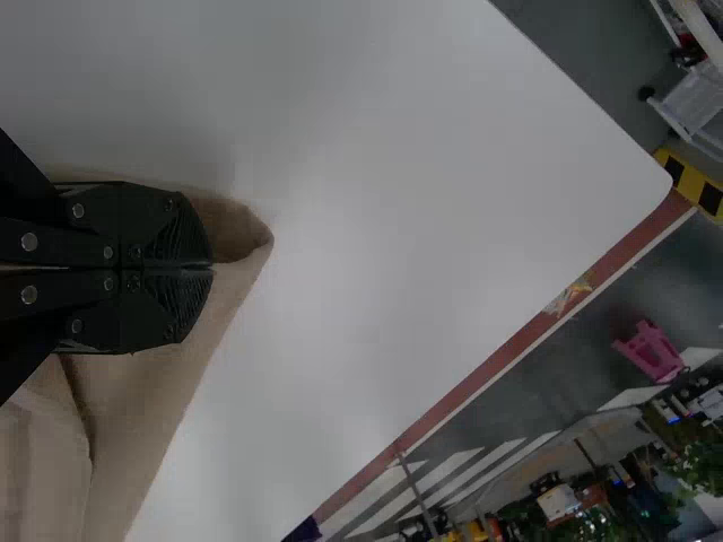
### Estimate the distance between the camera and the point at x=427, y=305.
45.5 centimetres

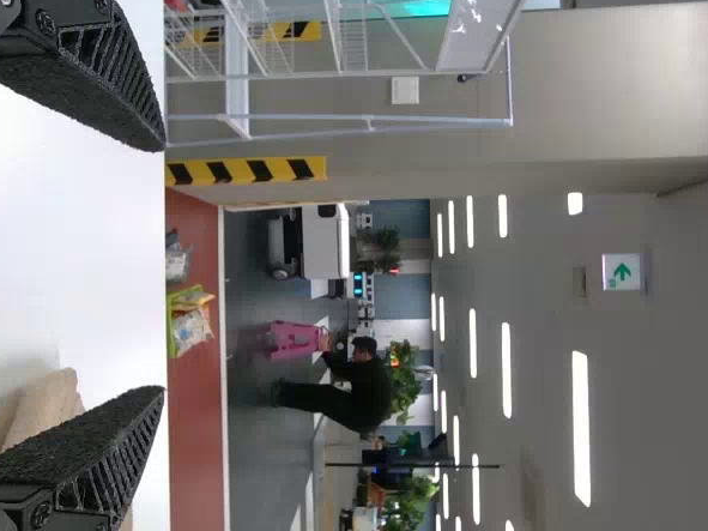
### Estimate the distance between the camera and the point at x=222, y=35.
214.9 centimetres

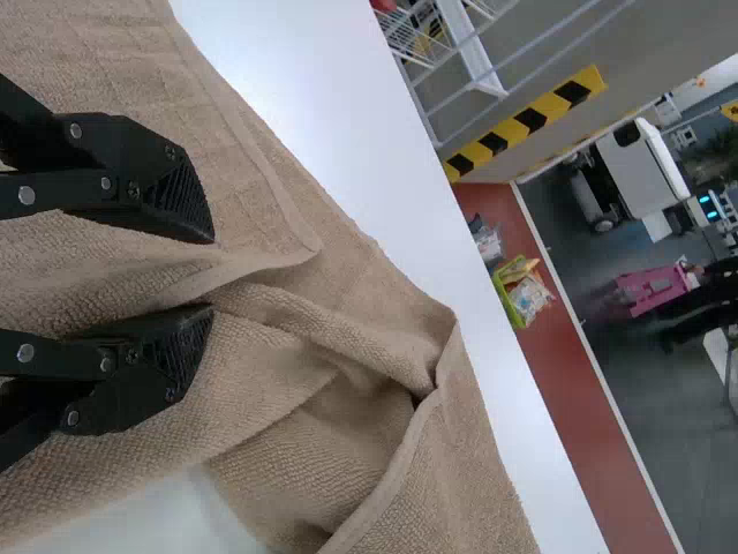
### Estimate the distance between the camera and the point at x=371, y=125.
41.6 centimetres

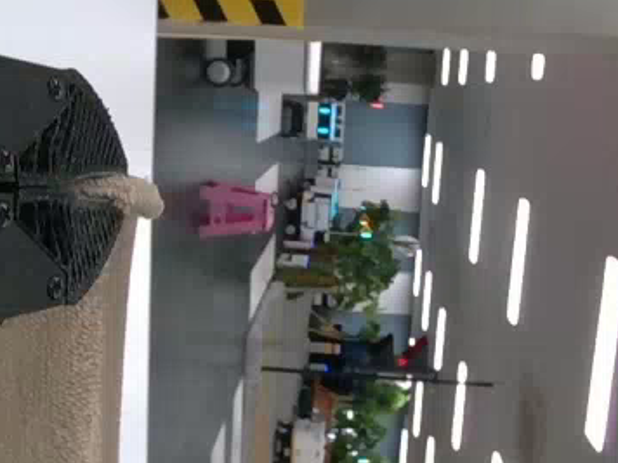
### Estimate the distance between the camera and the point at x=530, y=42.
232.2 centimetres

